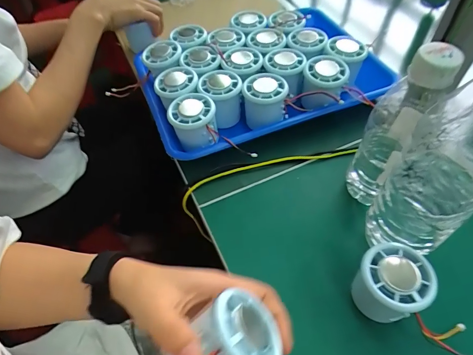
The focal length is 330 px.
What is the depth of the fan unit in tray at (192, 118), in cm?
39.9
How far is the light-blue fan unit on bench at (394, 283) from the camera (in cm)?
28.5
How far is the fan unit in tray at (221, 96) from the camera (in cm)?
42.9
